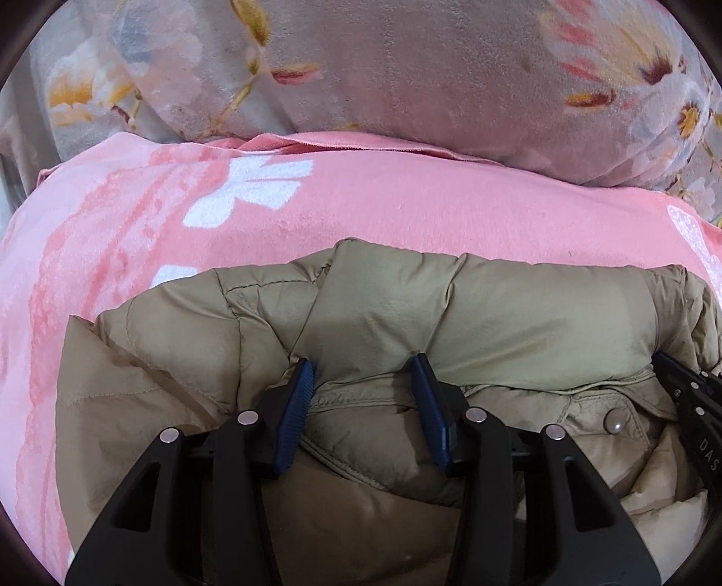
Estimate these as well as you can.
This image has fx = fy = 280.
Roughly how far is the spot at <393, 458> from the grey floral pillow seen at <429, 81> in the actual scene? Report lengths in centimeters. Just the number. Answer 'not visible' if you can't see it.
25.2
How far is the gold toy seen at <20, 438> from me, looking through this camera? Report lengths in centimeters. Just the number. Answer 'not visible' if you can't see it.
not visible
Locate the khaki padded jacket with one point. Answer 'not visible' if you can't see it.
<518, 315>
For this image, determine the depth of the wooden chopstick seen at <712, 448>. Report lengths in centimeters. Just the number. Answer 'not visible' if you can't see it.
not visible
